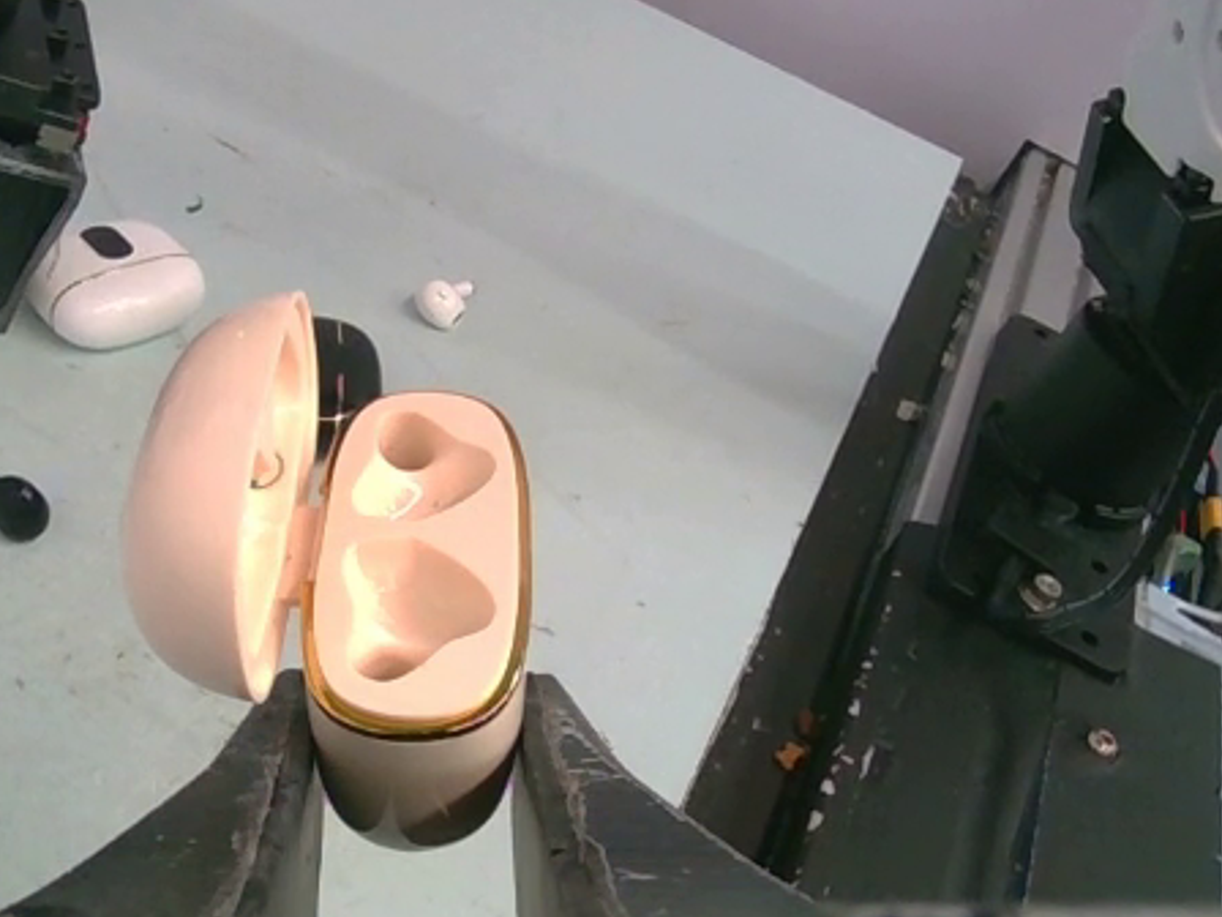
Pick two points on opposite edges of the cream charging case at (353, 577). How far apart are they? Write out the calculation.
Physical size: about 4.2 cm
Edges: (140, 450), (522, 677)
Size in the image = sqrt((522 - 140)^2 + (677 - 450)^2) = 444 px
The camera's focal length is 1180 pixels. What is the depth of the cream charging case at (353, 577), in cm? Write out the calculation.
Distance = focal length * physical size / size in the image = 1180 * 4.2 / 444 = 11.2 cm
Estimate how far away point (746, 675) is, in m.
0.36
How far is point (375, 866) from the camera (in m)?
0.28
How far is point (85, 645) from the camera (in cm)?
30.2
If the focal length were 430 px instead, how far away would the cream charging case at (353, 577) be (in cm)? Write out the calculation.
Distance = focal length * physical size / size in the image = 430 * 4.2 / 444 = 4.1 cm
